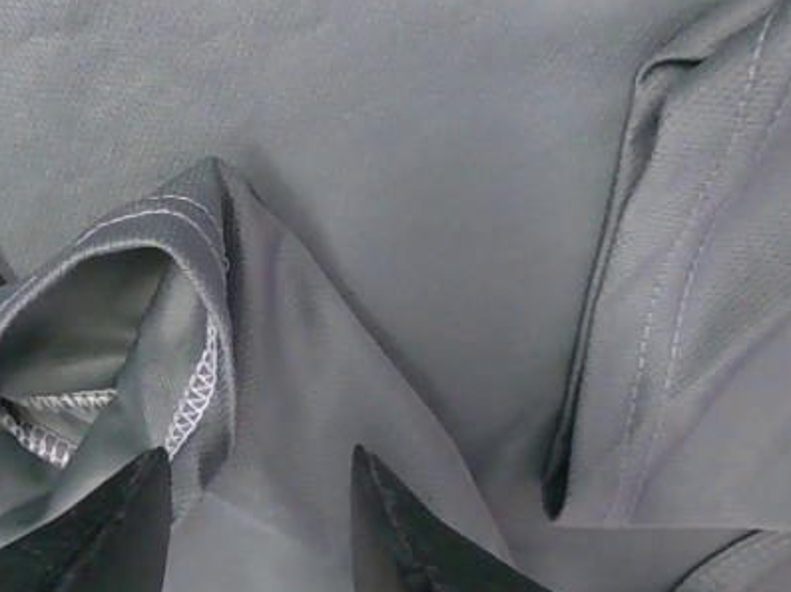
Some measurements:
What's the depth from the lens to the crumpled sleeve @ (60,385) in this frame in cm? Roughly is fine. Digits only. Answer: 19
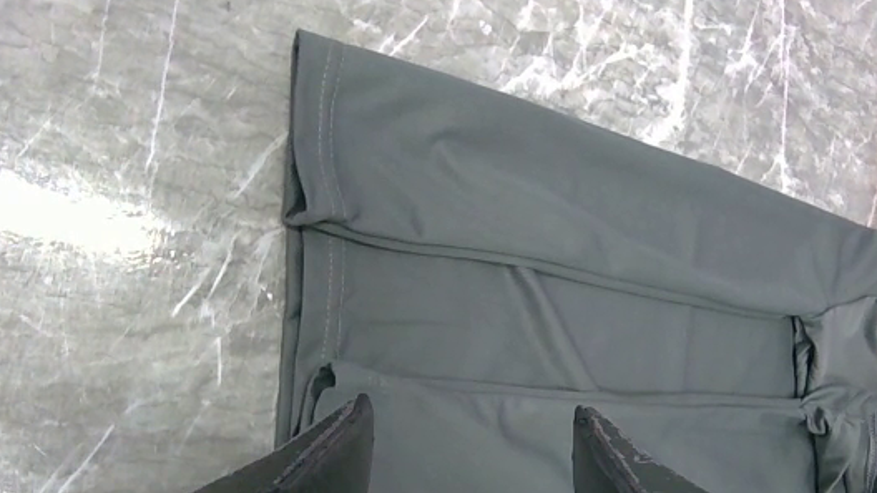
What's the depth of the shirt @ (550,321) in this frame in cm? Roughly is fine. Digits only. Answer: 36
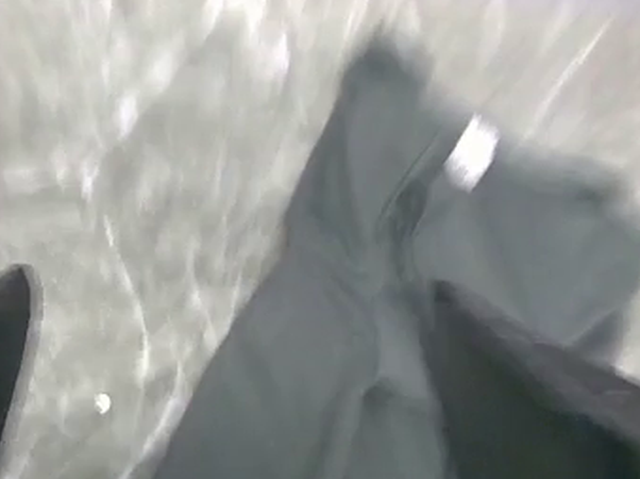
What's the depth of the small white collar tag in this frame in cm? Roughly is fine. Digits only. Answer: 49
